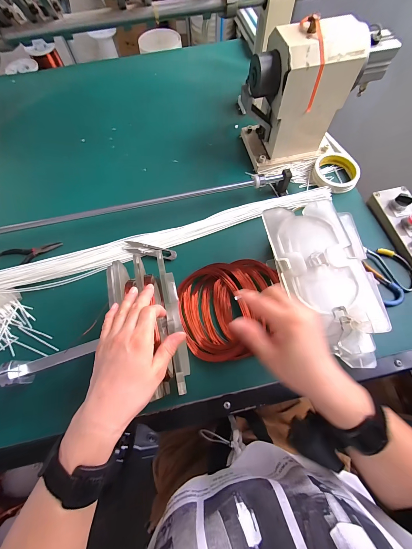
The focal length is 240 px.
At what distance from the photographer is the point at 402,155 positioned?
109.8 cm

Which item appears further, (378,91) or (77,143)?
(378,91)

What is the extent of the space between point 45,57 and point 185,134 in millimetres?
2257

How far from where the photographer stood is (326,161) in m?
0.535

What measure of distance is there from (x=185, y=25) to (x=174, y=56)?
1687 millimetres

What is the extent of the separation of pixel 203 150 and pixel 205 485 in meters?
0.629

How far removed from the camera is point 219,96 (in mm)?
663

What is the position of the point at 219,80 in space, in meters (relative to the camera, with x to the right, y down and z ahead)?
(0.040, -0.566, 0.692)

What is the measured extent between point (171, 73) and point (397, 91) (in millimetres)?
959

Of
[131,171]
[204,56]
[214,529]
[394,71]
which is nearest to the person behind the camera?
[214,529]

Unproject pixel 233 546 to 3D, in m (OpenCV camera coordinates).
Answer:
(0.022, 0.219, 0.191)

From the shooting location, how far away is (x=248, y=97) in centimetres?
44.5

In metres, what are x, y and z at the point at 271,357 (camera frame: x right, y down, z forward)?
(0.064, 0.082, 0.235)

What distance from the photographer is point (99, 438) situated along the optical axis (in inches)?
8.49

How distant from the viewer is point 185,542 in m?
0.200

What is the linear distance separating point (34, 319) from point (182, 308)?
0.267 meters

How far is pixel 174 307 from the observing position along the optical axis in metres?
0.329

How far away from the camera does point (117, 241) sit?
1.547ft

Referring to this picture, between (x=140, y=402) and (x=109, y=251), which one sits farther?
(x=109, y=251)

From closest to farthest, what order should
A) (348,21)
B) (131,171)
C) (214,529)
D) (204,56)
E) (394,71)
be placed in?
(214,529)
(348,21)
(131,171)
(204,56)
(394,71)

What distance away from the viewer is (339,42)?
379 millimetres

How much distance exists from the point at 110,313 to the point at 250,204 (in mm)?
339
